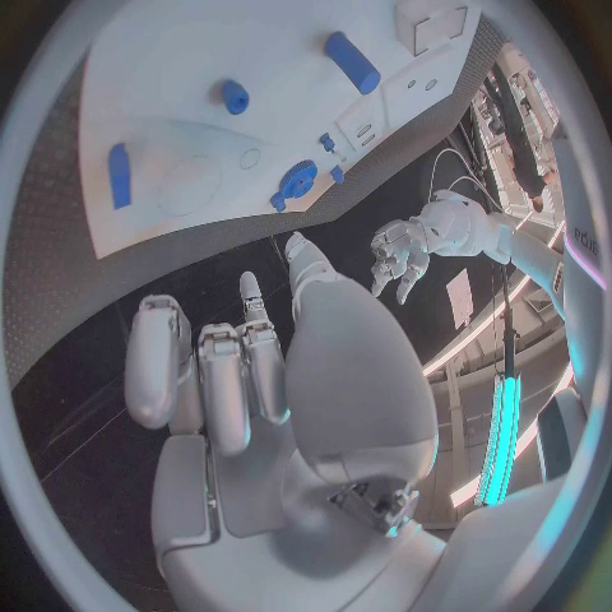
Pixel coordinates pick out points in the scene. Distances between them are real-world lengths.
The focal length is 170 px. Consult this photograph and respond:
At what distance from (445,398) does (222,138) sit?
333.7 cm

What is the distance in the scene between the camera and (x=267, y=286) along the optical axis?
94.0cm

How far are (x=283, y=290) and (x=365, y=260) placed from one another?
50.7cm

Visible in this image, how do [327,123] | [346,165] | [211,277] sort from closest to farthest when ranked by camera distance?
[327,123] → [346,165] → [211,277]

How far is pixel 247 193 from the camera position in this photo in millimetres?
194

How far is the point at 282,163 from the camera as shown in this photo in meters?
0.182

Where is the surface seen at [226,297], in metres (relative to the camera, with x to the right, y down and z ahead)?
(-0.354, -0.028, 0.773)

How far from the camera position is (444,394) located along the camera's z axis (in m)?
2.070

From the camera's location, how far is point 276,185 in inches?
8.59

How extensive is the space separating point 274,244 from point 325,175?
73.5 centimetres

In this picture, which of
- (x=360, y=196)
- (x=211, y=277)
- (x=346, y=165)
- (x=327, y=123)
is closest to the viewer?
(x=327, y=123)

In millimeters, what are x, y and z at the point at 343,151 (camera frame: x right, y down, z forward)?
(69, -198, 228)

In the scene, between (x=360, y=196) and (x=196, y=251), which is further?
(x=360, y=196)

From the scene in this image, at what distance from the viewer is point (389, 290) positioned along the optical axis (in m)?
0.991

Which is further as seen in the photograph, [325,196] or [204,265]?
[204,265]

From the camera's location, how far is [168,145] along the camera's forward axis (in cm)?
7.5

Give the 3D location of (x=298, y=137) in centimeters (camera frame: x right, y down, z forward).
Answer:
(-0.2, -14.7, 15.3)

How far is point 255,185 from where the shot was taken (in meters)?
0.190

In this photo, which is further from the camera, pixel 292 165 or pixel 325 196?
pixel 325 196

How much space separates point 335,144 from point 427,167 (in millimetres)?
720

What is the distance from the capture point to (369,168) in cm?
37.3

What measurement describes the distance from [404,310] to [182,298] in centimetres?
122.9

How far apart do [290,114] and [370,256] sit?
3.091ft
